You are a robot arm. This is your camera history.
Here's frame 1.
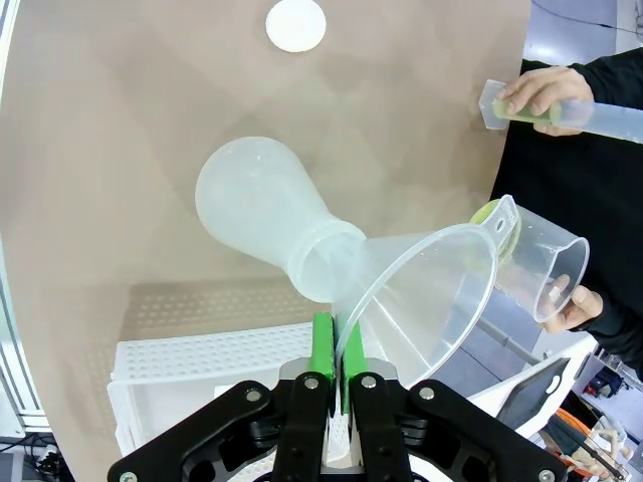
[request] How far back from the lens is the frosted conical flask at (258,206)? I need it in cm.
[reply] 23.2
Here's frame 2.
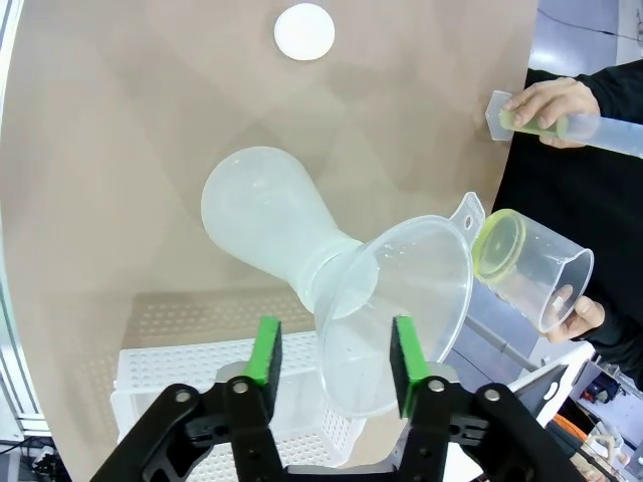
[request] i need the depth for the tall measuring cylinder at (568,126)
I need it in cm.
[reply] 30.2
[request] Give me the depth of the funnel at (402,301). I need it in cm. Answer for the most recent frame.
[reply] 20.1
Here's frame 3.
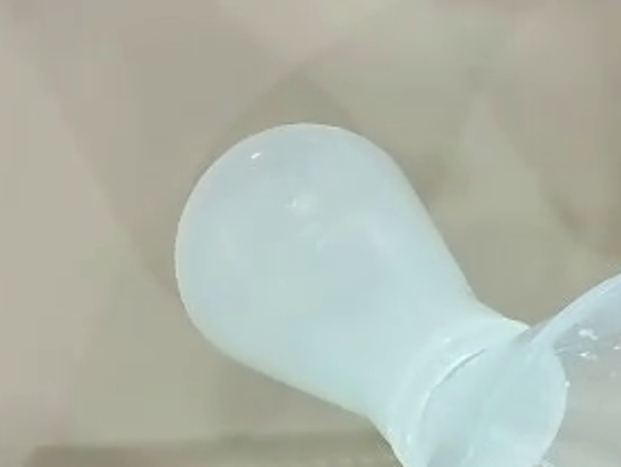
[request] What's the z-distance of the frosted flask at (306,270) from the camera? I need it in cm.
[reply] 24.3
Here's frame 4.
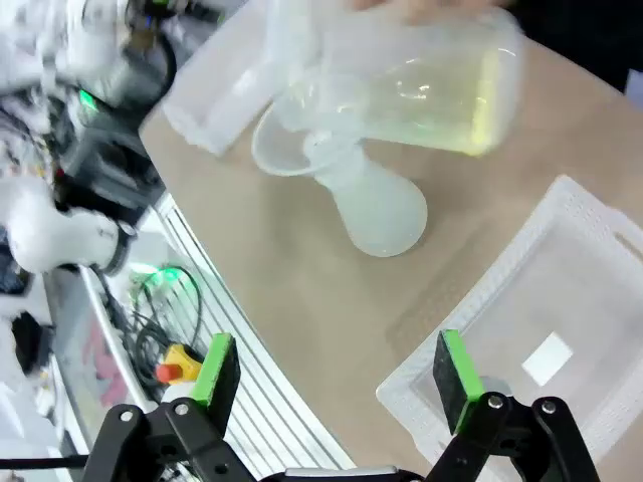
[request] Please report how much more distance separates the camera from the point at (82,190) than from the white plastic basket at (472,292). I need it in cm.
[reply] 148.6
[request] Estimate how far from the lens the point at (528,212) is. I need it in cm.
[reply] 37.6
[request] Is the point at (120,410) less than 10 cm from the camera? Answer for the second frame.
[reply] No
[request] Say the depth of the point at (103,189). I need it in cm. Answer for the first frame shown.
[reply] 26.8
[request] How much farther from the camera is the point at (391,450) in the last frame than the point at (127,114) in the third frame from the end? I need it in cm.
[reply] 12.3
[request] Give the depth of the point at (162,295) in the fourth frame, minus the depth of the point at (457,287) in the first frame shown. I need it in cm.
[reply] 62.5
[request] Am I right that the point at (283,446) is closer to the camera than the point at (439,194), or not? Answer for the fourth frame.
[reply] No
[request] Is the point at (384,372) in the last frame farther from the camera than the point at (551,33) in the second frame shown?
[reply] No
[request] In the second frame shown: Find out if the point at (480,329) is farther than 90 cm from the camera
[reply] Yes
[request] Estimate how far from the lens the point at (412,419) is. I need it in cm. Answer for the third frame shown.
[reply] 18.1
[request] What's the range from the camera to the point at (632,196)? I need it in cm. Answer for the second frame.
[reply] 35.0
